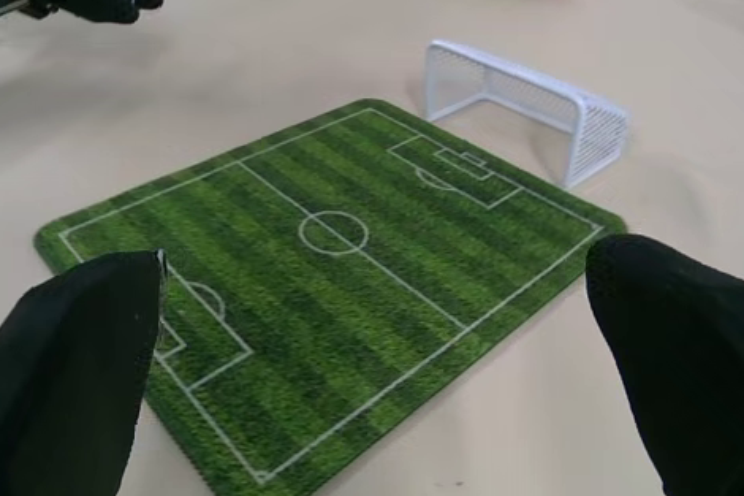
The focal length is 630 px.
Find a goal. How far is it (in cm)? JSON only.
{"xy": [581, 114], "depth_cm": 31.4}
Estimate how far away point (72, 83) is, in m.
0.45
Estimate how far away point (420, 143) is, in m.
0.39
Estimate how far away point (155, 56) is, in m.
0.49
